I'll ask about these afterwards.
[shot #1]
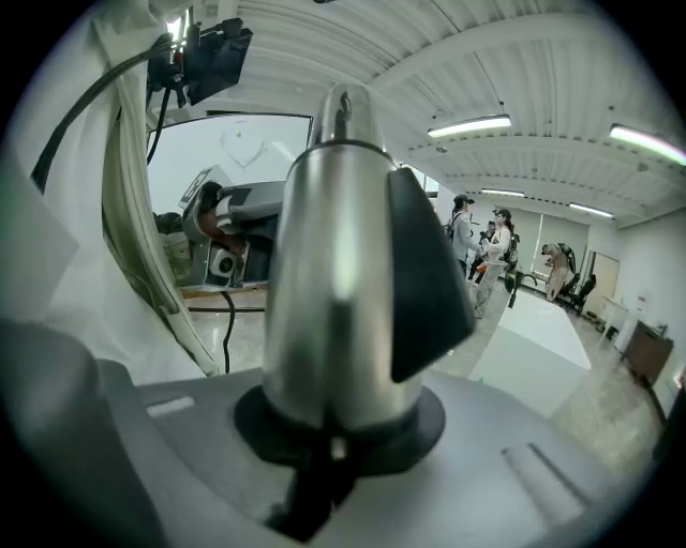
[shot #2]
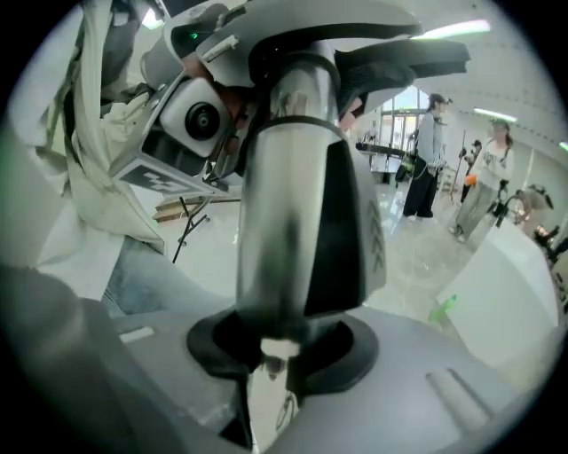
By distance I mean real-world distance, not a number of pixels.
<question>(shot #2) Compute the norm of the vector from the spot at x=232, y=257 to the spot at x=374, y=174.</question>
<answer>322.7 centimeters.</answer>
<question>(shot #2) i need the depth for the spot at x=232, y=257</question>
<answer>113.0 centimeters.</answer>
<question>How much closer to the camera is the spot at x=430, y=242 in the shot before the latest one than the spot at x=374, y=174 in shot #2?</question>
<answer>247.9 centimeters.</answer>
